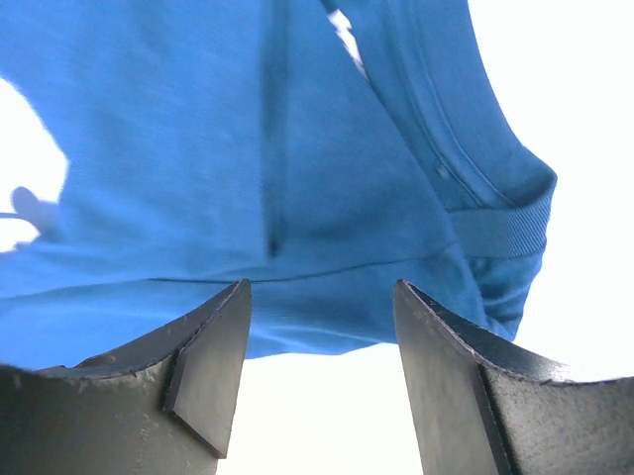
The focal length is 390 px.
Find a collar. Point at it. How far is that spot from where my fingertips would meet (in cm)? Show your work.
Where the fingertips would meet: at (321, 290), depth: about 14.9 cm
Collar: at (322, 317), depth: about 19.2 cm
Forward = object depth - fingertip depth = 19.2 - 14.9 = 4.3 cm
Right of the fingertips: about 0.0 cm
Down from the fingertips: about 1.8 cm
Total distance = sqrt(forward^2 + right^2 + down^2) = sqrt(4.3^2 + 0.0^2 + 1.8^2) = 4.7 cm
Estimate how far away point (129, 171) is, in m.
0.170
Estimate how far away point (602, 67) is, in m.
0.132
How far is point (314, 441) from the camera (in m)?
0.248
